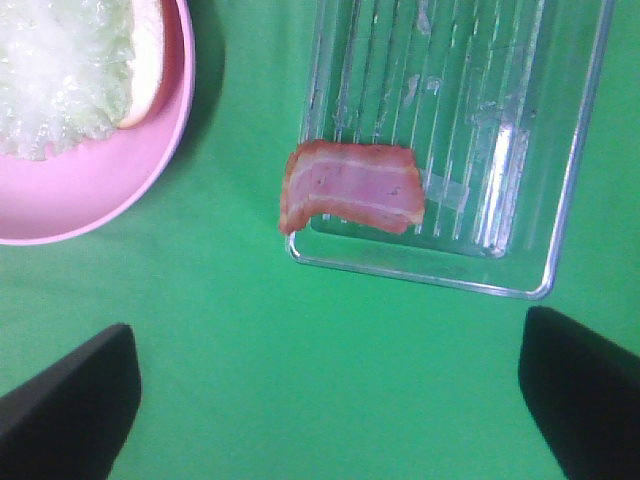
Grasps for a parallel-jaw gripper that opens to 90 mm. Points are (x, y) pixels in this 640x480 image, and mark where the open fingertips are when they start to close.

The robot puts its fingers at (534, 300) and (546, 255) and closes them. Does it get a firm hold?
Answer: No

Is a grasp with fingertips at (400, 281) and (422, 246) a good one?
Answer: Yes

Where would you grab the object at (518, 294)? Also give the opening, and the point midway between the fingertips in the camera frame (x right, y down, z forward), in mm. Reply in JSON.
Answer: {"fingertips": [[421, 288], [428, 243]], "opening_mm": 27, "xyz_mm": [59, 25, 280]}

